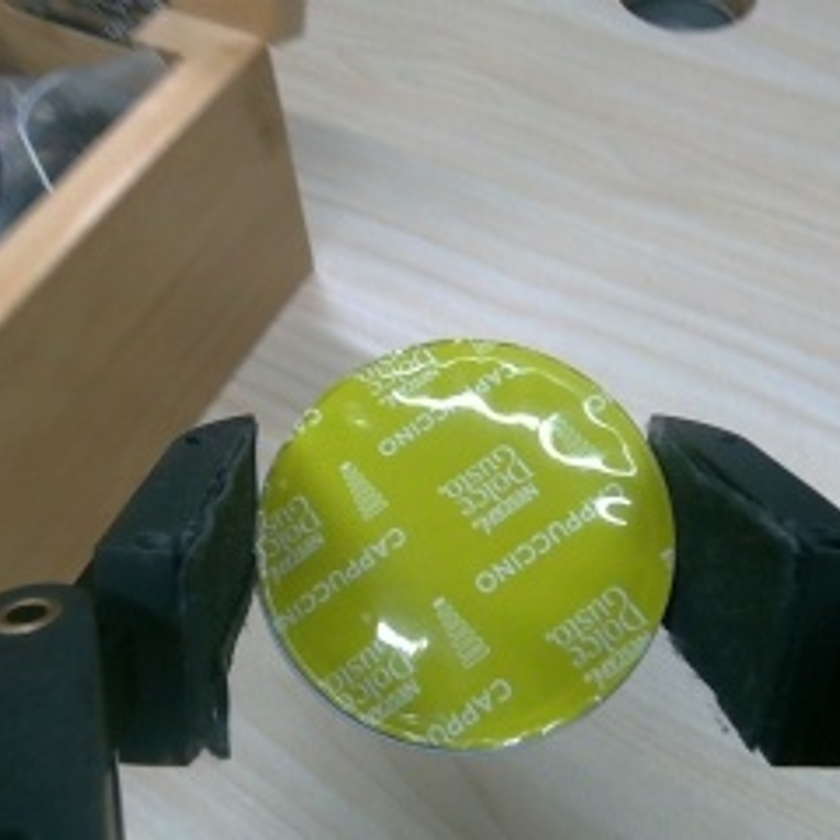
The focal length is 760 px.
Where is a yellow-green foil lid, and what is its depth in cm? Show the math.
Pixel: (470, 516)
Opposite edges: (260, 544), (670, 544)
Apparent size = 670 - 260 = 410 px
Physical size ≈ 4.6 cm
Distance = focal length × physical size / apparent size = 760 × 4.6 / 410 = 8.5 cm
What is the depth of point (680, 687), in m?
0.16
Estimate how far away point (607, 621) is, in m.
0.08
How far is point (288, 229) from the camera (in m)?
0.20
